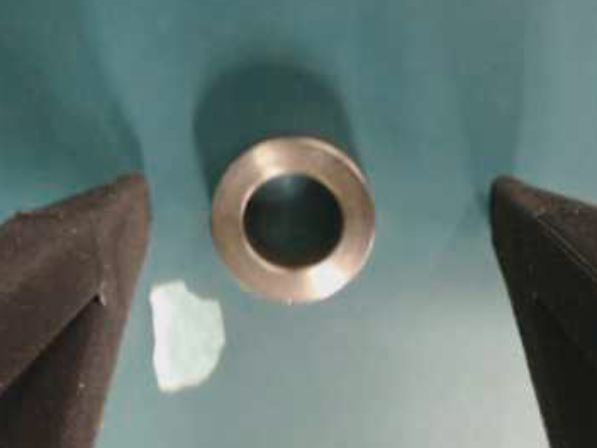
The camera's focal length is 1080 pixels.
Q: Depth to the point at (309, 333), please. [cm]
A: 17.0 cm
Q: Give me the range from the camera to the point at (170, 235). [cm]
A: 16.6 cm
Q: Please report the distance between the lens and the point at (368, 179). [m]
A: 0.164 m
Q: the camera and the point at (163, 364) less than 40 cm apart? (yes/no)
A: yes
